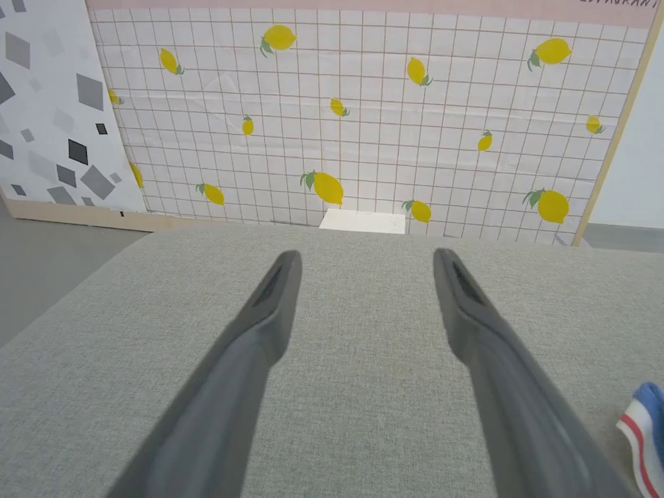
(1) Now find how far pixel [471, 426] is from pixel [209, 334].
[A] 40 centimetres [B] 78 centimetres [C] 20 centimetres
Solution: C
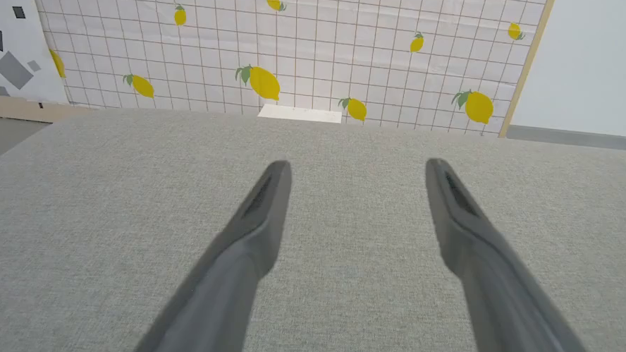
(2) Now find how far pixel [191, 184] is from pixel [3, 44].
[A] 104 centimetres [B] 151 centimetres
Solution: A
